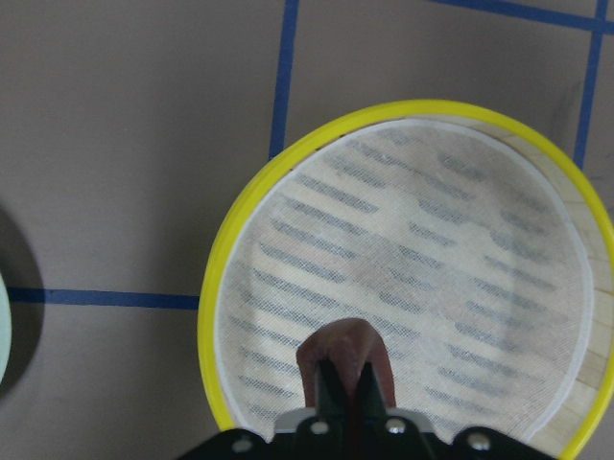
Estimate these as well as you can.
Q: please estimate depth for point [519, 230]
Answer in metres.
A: ~0.255 m
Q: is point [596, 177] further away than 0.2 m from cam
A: yes
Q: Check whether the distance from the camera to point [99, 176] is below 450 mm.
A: yes
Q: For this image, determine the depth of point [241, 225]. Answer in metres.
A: ~0.195 m
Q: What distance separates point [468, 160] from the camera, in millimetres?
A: ~245 mm
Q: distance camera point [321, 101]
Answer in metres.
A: ~0.318 m
